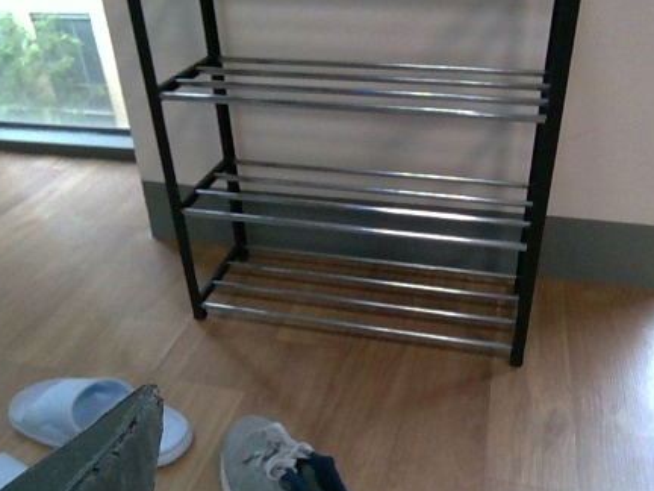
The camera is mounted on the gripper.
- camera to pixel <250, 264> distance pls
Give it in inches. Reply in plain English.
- The estimated depth of pixel <250, 264> from the camera is 41.6 inches.
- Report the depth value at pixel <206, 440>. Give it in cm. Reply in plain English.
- Pixel <206, 440> is at a depth of 76.3 centimetres.
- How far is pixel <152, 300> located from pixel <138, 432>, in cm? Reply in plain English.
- A straight line from pixel <152, 300> to pixel <138, 432> would be 98.3 centimetres long.
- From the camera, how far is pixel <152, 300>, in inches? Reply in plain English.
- Relative to the camera, pixel <152, 300> sits at a depth of 40.6 inches.
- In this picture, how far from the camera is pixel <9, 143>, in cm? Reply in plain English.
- Pixel <9, 143> is at a depth of 165.5 centimetres.
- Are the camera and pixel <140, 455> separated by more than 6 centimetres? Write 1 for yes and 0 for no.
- 1
